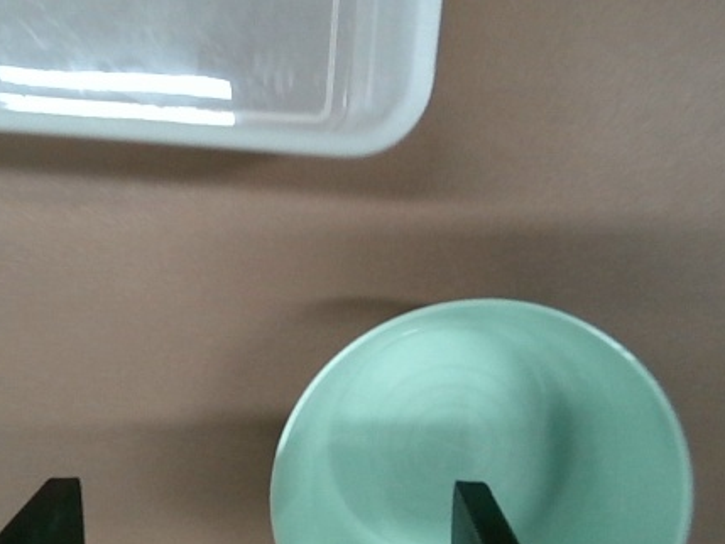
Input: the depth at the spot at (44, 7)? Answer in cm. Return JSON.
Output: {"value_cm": 20}
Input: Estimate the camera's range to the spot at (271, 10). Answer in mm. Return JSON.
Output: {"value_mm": 210}
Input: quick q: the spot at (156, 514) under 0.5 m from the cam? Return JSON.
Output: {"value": true}
